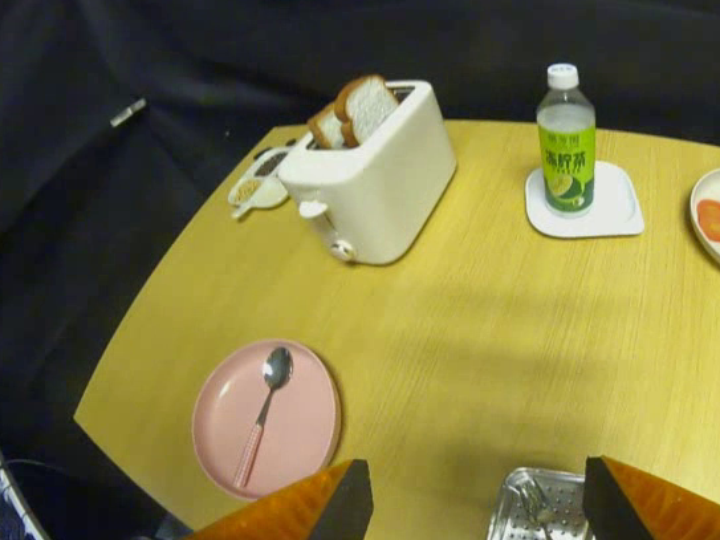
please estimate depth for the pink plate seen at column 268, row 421 45.8cm
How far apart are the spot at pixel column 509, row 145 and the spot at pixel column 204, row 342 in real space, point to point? 57.2cm
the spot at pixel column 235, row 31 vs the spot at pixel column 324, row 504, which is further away The spot at pixel column 235, row 31
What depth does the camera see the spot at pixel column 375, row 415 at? 41.7cm
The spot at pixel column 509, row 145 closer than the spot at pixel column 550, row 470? No
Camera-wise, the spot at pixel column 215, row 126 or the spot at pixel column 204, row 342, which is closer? The spot at pixel column 204, row 342
